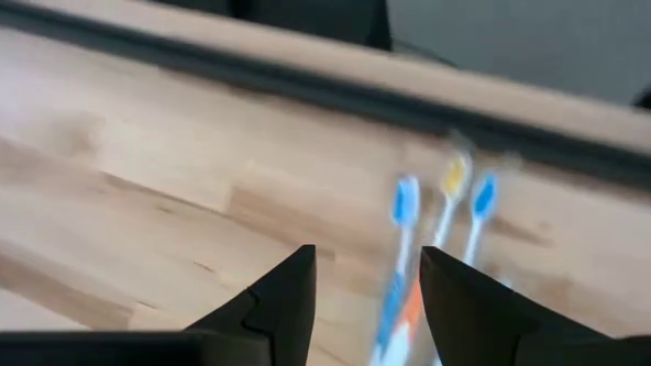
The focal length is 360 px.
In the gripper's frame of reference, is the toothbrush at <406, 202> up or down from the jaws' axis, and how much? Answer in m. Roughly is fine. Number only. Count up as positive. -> -0.03
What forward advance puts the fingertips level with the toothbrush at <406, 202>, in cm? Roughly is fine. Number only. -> 13
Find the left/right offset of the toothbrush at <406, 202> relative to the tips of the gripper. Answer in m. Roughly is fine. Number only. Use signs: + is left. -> -0.04
